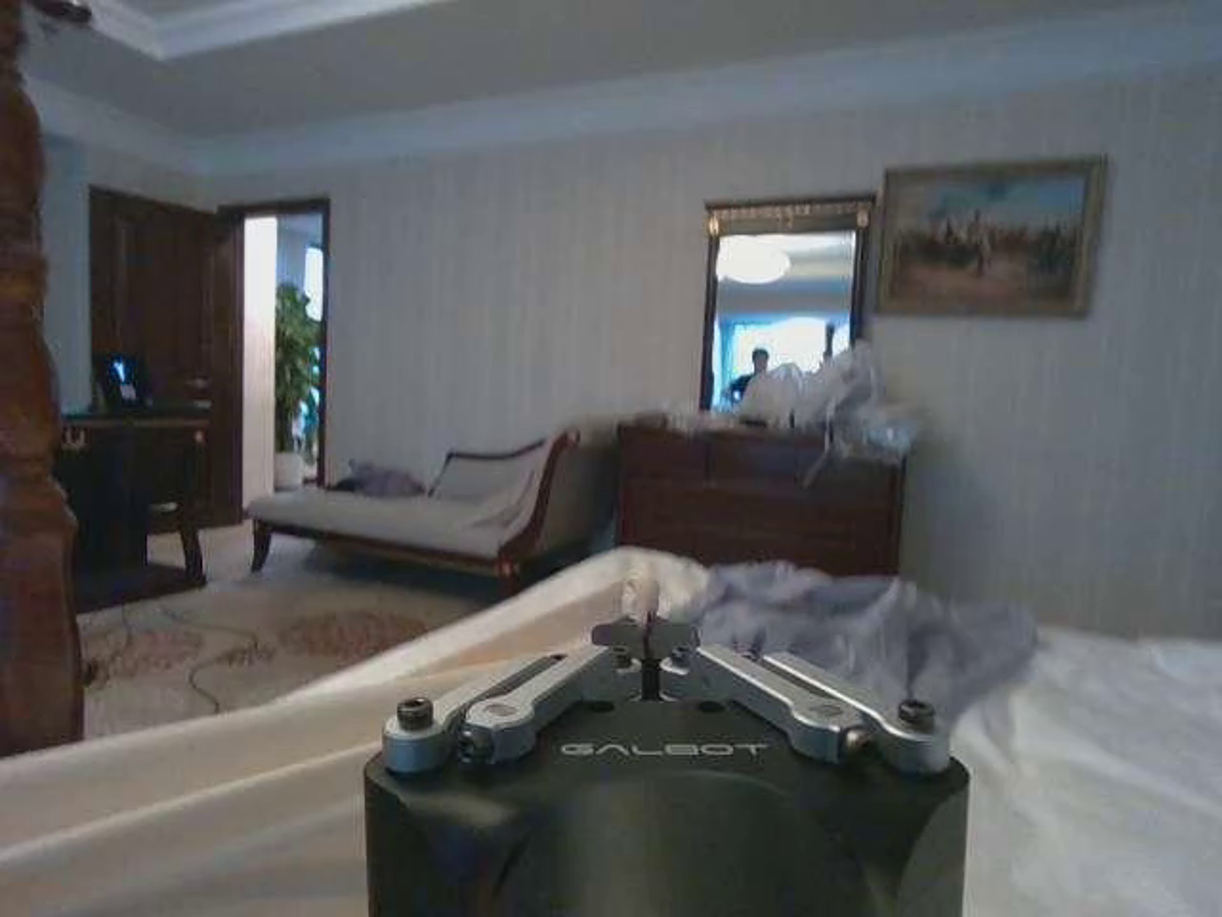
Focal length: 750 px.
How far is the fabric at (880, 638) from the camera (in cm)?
108.2
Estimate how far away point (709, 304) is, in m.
3.444
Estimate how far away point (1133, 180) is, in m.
2.804
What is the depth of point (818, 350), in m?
3.286
